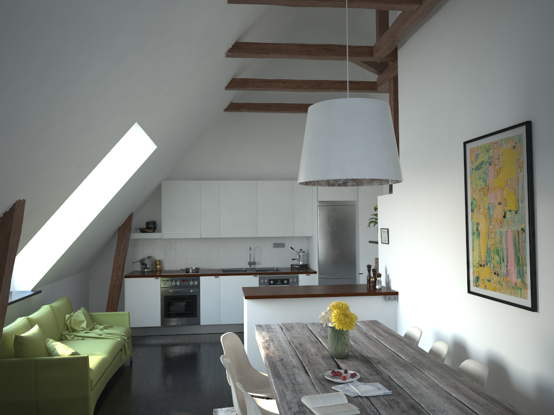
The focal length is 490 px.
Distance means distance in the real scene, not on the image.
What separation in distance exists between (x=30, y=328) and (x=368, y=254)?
4.93 meters

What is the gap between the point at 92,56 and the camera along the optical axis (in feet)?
8.86

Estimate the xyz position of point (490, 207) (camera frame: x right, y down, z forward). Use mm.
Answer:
(1511, -2, 3472)

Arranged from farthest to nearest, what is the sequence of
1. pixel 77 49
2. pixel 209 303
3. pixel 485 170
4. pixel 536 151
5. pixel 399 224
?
1. pixel 209 303
2. pixel 399 224
3. pixel 485 170
4. pixel 536 151
5. pixel 77 49

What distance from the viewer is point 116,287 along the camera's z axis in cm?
740

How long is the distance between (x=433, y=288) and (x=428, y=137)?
140cm

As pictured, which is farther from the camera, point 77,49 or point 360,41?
point 360,41

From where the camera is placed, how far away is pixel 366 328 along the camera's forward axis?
4152 mm

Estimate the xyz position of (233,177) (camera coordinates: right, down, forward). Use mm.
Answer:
(-733, -499, 8273)

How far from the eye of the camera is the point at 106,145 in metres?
4.06

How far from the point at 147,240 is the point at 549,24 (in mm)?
6589

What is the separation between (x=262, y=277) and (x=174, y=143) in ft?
8.07

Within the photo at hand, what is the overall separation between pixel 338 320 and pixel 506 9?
238 cm

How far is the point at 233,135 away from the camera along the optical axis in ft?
27.2

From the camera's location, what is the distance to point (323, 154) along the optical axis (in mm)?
3031

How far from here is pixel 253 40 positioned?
19.6ft

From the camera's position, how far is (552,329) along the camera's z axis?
9.43 ft

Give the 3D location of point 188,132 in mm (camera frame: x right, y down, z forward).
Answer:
(-1207, -1033, 6709)

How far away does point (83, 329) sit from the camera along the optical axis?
5535mm

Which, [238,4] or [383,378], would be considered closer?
[383,378]

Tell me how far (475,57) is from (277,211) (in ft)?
15.0

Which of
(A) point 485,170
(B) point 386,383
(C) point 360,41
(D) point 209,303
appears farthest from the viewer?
(C) point 360,41
